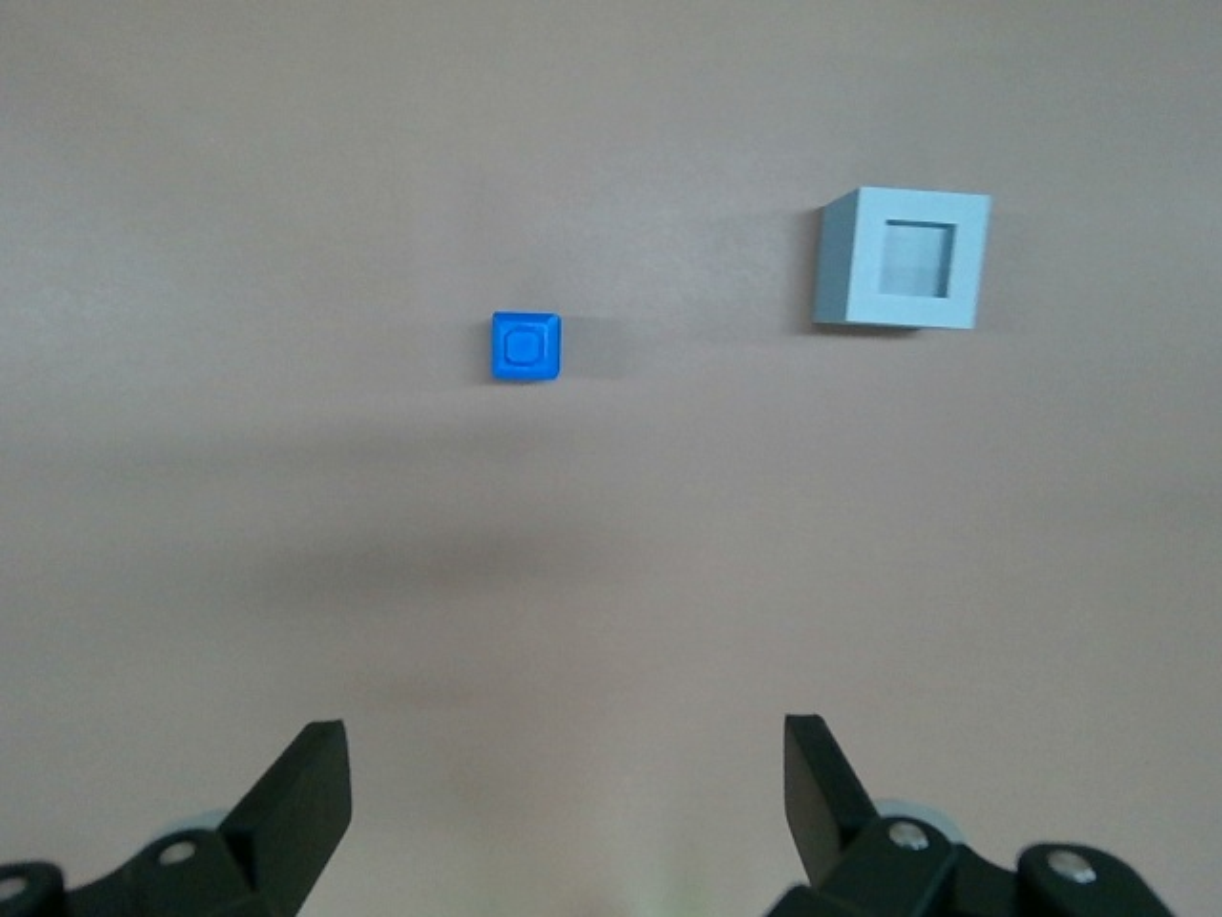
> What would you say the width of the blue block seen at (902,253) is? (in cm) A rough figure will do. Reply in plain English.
Width-wise, the blue block seen at (902,253) comes in at 11 cm.
